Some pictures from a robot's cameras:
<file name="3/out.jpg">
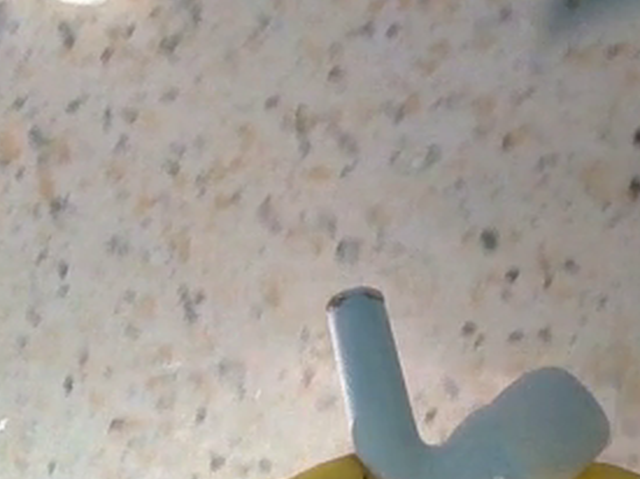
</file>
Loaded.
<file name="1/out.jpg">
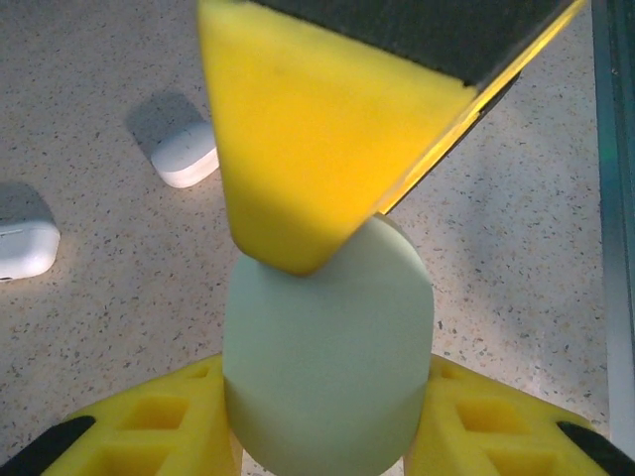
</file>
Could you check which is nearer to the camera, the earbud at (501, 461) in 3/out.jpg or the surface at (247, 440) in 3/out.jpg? Pretty sure it's the earbud at (501, 461) in 3/out.jpg.
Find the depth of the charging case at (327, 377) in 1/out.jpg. It's 7.0 centimetres away.
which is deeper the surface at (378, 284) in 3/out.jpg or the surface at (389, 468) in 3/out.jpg It would be the surface at (378, 284) in 3/out.jpg.
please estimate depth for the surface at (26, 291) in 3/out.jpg Roughly 13.7 centimetres from the viewpoint.
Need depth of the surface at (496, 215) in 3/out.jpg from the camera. Estimated at 9.9 centimetres.
